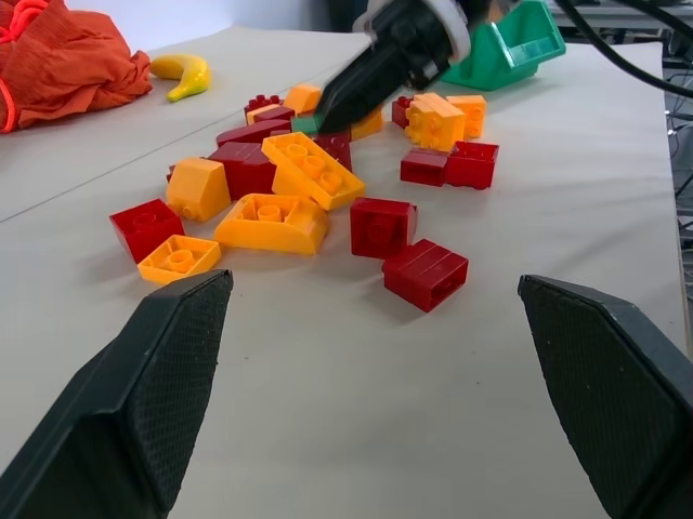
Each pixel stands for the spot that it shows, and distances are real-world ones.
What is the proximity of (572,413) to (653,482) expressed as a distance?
0.018m

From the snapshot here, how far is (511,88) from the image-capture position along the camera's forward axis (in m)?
0.480

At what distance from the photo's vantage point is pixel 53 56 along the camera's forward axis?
429mm

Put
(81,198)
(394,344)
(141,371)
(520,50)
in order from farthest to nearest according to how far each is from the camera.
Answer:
(520,50)
(81,198)
(394,344)
(141,371)

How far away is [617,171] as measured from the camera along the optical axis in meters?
0.316

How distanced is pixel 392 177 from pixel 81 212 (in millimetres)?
226

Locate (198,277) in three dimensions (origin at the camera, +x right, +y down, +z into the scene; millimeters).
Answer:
(-33, 4, 94)

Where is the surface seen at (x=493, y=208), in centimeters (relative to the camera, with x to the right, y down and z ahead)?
(9.6, -3.5, 28.0)

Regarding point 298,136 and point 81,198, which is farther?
point 81,198

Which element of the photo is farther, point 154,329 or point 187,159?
point 187,159

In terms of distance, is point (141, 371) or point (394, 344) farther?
point (394, 344)

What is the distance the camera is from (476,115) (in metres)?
0.362

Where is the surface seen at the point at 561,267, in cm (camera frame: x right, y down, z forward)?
(11.6, 0.4, 22.9)

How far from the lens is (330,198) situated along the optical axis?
0.812 ft

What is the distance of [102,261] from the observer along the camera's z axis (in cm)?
25.2

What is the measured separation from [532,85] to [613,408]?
19.71 inches

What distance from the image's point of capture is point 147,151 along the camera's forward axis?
0.386 metres

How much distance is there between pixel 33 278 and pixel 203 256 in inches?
4.12

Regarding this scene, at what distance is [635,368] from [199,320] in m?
0.074

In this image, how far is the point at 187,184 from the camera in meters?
0.274

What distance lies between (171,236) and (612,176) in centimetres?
30.7

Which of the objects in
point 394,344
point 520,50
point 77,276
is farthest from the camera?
point 520,50

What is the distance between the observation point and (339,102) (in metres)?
0.262
